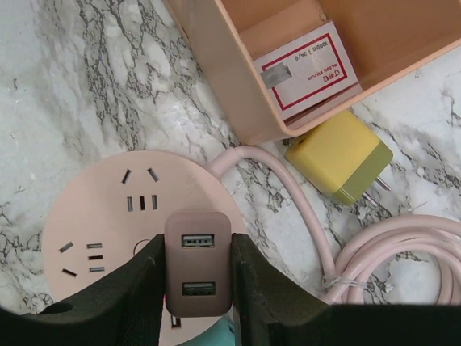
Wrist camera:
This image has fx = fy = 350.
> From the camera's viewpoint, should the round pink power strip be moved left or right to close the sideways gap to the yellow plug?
right
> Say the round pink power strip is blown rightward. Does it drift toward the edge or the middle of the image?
the middle
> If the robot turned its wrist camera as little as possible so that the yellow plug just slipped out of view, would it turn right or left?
left
